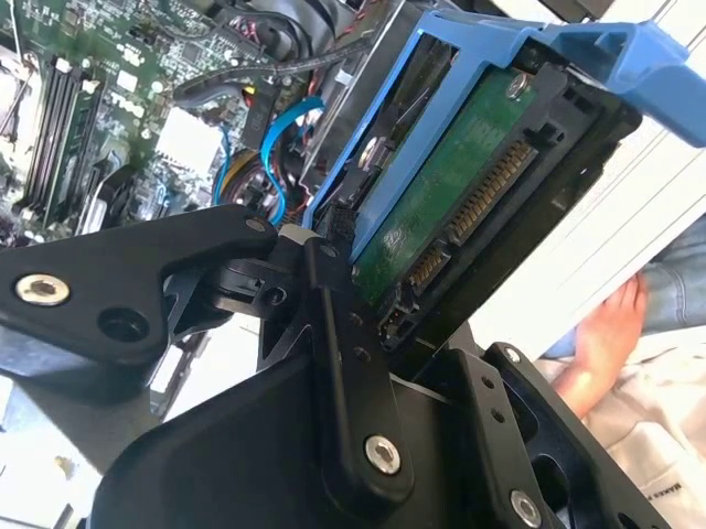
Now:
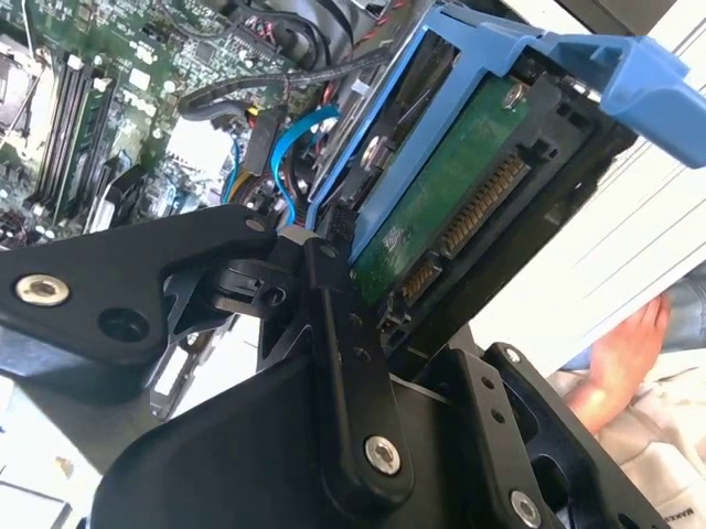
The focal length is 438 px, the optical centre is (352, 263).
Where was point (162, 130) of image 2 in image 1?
[151, 131]
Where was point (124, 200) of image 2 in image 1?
[115, 199]
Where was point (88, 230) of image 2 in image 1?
[81, 232]
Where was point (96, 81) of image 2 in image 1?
[85, 82]
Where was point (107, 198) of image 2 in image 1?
[99, 197]
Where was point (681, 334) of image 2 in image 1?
[659, 316]
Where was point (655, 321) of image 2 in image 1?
[634, 303]
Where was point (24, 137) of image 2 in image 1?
[12, 142]
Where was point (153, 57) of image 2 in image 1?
[140, 59]
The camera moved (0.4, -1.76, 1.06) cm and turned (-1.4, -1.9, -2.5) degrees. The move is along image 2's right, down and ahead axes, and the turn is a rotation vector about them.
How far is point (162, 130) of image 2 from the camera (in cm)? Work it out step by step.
In image 1: (151, 131)
Lens distortion: small
Corrected for the turn = (151, 131) rotated by (1.4, 1.9, 2.5) degrees = (173, 113)
Disparity in y = 113 - 130 = -17 px
Pixels from centre = 113 - 263 = -150 px
Depth = (focal length · move down - pixels from centre · move ahead) / disparity = (438 · (-1.76) - (-150) · 1.06) / (-17) = (-770.88 - (-159)) / (-17) = -611.88 / (-17) = 36.0 cm
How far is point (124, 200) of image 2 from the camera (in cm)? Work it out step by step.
In image 1: (115, 199)
Lens distortion: small
Corrected for the turn = (115, 199) rotated by (1.4, 1.9, 2.5) degrees = (136, 179)
Disparity in y = 179 - 200 = -21 px
Pixels from centre = 179 - 263 = -84 px
Depth = (focal length · move down - pixels from centre · move ahead) / disparity = (438 · (-1.76) - (-84) · 1.06) / (-21) = (-770.88 - (-89.04)) / (-21) = -681.84 / (-21) = 32.5 cm
